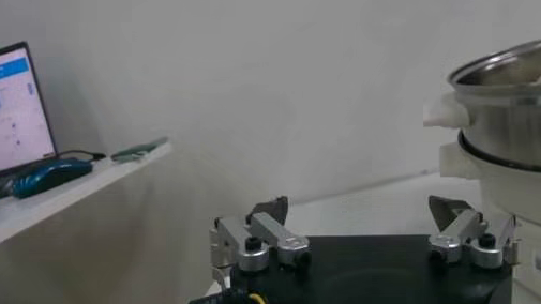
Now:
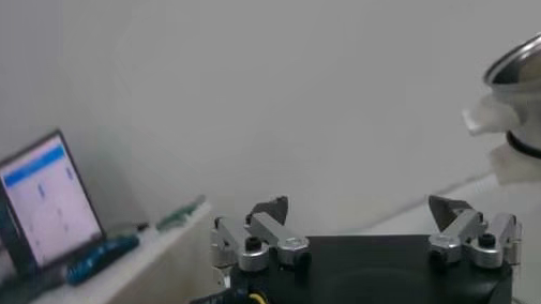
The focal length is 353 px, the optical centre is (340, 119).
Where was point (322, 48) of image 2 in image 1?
[310, 18]
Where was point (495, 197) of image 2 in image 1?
[441, 192]
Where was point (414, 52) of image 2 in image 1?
[396, 42]
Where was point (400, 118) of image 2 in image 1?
[370, 101]
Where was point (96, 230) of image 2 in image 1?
[50, 150]
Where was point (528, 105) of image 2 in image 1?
[481, 108]
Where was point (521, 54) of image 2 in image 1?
[487, 64]
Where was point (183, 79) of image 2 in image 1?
[166, 19]
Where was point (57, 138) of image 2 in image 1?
[22, 51]
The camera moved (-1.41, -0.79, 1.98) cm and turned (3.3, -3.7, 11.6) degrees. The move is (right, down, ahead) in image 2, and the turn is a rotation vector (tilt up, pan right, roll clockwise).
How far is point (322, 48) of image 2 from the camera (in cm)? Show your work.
Match in image 1: (310, 18)
Lens distortion: small
With the camera's turn undone = (310, 18) rotated by (-3.3, 3.7, -11.6) degrees = (316, 46)
Parallax in x = 316 - 322 = -6 px, too small to triangulate
Depth by eye: about 66.4 cm
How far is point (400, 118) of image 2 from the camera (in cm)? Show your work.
Match in image 1: (370, 101)
Lens distortion: small
With the camera's turn undone = (370, 101) rotated by (-3.3, 3.7, -11.6) degrees = (391, 113)
Parallax in x = 391 - 400 = -9 px, too small to triangulate
Depth by eye: about 67.1 cm
